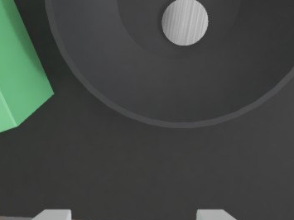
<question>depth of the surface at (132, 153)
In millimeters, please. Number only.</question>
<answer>199</answer>
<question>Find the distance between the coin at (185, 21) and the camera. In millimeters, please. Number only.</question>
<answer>169</answer>
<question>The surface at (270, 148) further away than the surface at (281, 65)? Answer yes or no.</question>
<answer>Yes</answer>
